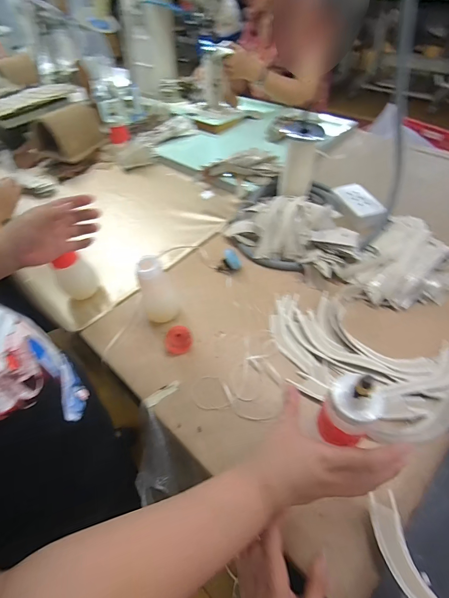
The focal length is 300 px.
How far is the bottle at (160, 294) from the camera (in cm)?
51.7
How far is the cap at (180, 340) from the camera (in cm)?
51.8
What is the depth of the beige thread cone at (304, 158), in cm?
69.7
